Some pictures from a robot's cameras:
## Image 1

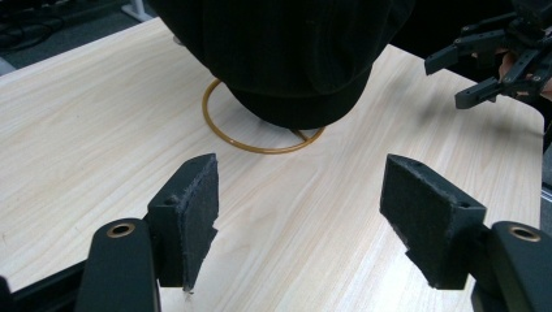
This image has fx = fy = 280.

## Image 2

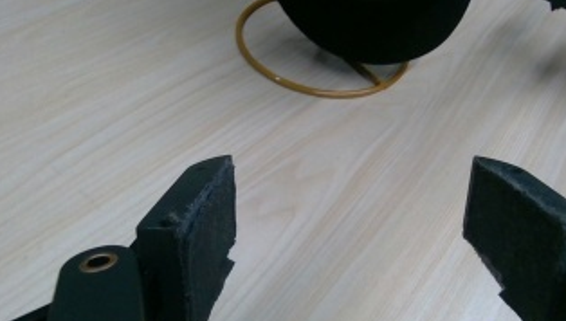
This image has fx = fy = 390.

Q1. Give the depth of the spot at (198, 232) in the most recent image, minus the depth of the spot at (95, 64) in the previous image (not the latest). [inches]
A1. -11.9 in

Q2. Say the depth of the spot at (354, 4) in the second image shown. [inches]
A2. about 10.3 in

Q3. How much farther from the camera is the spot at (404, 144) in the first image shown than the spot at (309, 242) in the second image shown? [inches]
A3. 5.0 in

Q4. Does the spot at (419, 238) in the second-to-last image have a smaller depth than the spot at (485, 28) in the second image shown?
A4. yes

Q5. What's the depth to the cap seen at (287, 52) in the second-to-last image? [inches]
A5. about 7.9 in

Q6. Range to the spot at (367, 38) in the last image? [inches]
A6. about 11.2 in

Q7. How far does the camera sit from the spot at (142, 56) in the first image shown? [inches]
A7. about 15.9 in

